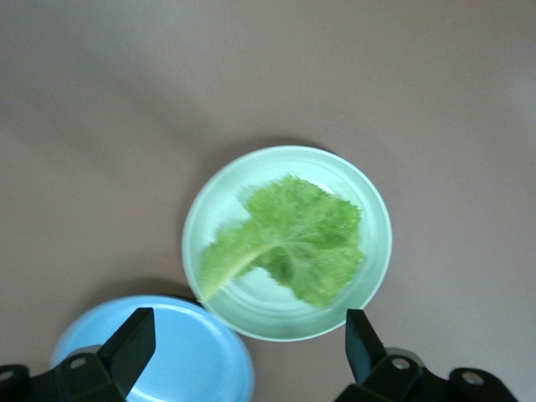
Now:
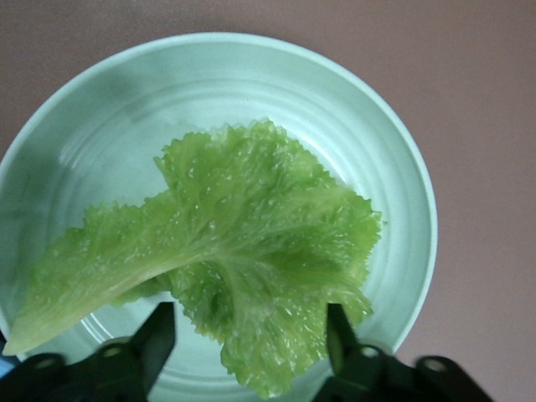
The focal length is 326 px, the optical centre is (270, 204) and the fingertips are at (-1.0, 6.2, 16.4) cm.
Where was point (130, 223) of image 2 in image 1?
[237, 236]
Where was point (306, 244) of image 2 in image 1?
[322, 230]
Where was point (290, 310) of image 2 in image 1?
[322, 264]
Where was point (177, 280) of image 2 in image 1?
[263, 260]
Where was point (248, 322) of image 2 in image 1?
[301, 272]
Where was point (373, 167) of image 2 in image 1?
[347, 184]
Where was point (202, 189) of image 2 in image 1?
[267, 214]
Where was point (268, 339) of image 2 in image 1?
[313, 280]
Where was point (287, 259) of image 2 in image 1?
[314, 238]
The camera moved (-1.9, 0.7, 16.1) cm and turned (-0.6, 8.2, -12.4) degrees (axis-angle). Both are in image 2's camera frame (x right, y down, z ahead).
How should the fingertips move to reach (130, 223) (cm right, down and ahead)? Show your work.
Same point in image 1: (237, 236)
Lens distortion: small
Corrected for the turn = (237, 236) rotated by (0.6, -8.2, 12.4) degrees = (183, 220)
Disparity in x = 183 - 130 = 53 px
Pixels from centre = 183 - 270 = -87 px
Depth = (focal length * move right - pixels from centre * move ahead) / disparity = (326 * (-1.9) - (-87) * 16.1) / 53 = (-619.4 - (-1400.7)) / 53 = 781.3 / 53 = 14.7 cm
Right of the camera = (x - centre x) * depth / focal length = (130 - 270) * 14.7 / 326 = -6.3 cm
Down from the camera = (y - centre y) * depth / focal length = (223 - 204) * 14.7 / 326 = 0.9 cm
From the fingertips = (right, down, depth) - fingertips = (-6.3, 0.9, 14.7) - (-1.0, 6.2, 16.4) = (-5.3, -5.3, -1.7) cm
Between the fingers? no
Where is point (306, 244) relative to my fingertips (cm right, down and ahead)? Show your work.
Same point in image 1: (322, 230)
Lens distortion: small
Corrected for the turn = (322, 230) rotated by (0.6, -8.2, 12.4) degrees = (269, 232)
Disparity in x = 269 - 306 = -37 px
Pixels from centre = 269 - 270 = -1 px
Depth = (focal length * move right - pixels from centre * move ahead) / disparity = (326 * (-1.9) - (-1) * 16.1) / (-37) = (-619.4 - (-16.1)) / (-37) = -603.3 / (-37) = 16.3 cm
Right of the camera = (x - centre x) * depth / focal length = (306 - 270) * 16.3 / 326 = 1.8 cm
Down from the camera = (y - centre y) * depth / focal length = (244 - 204) * 16.3 / 326 = 2.0 cm
From the fingertips = (right, down, depth) - fingertips = (1.8, 2.0, 16.3) - (-1.0, 6.2, 16.4) = (2.8, -4.2, -0.1) cm
Between the fingers? no
